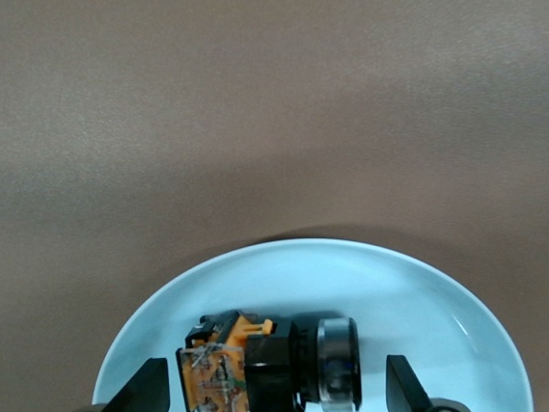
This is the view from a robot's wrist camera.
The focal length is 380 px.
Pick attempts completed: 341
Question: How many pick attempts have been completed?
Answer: A total of 341 pick attempts have been completed.

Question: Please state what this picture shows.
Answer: The picture shows a black and orange electrical component with a silver ring lying on a pale blue plate, which rests on a plain brown surface, with two black gripper fingers at the bottom edge.

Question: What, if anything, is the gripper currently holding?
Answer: Nothing at all

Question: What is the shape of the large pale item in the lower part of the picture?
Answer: The large pale item is round.

